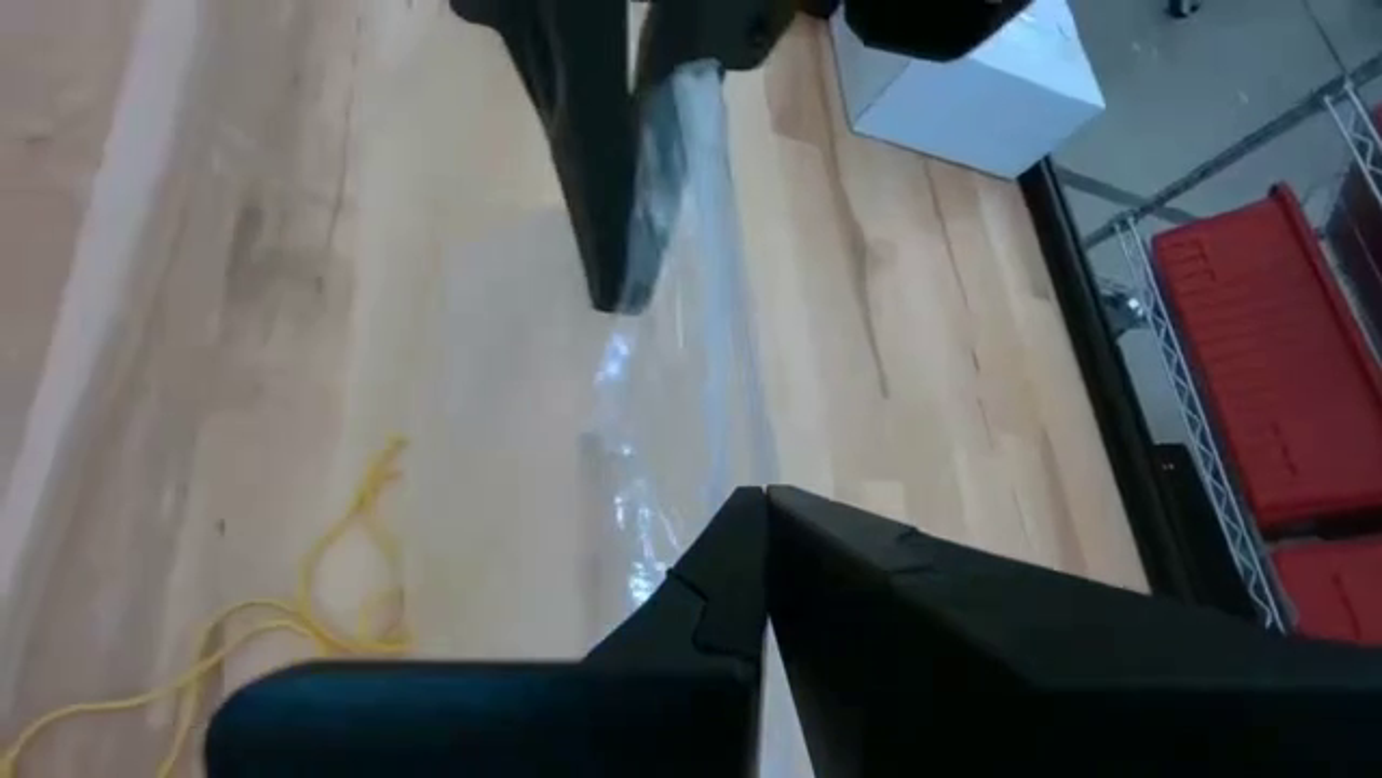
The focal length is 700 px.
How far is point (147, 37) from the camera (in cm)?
28.0
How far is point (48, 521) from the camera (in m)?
0.211
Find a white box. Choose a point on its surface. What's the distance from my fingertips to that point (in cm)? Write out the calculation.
Where the fingertips would meet: at (762, 512), depth ≈ 10.9 cm
White box: at (985, 109), depth ≈ 45.7 cm
Ahead = object depth − fingertip depth = 45.7 − 10.9 = 34.8 cm
Right of the fingertips ≈ 18.1 cm
Down from the fingertips ≈ -20.5 cm
Straight-line distance = √(ahead² + right² + down²) = √(34.8² + 18.1² + (-20.5)²) = 44.3 cm
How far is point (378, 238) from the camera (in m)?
0.292
